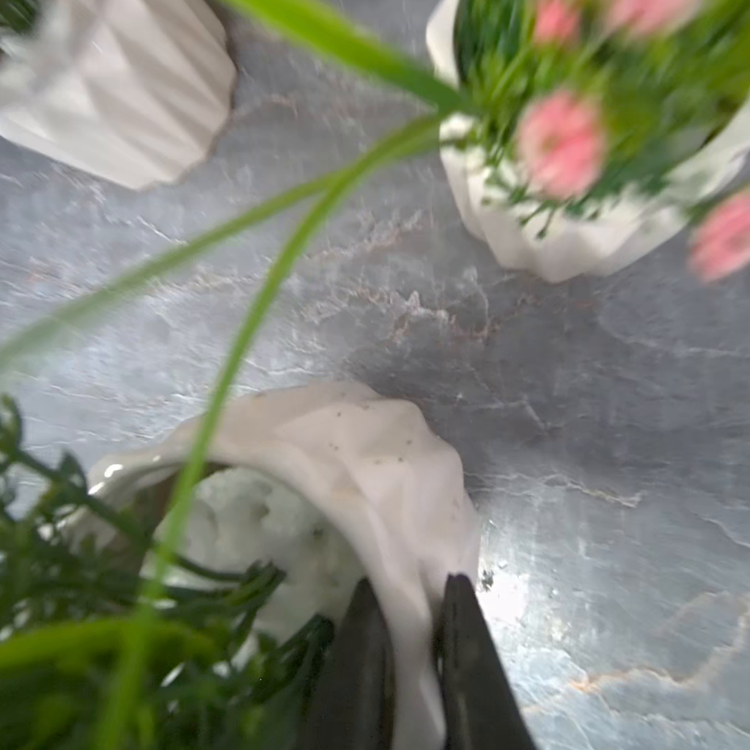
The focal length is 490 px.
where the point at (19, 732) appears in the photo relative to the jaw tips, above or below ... below
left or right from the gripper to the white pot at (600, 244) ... right
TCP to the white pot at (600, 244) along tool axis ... 65 mm
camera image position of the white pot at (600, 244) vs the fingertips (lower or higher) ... higher
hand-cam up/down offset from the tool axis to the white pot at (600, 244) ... up: 48 mm
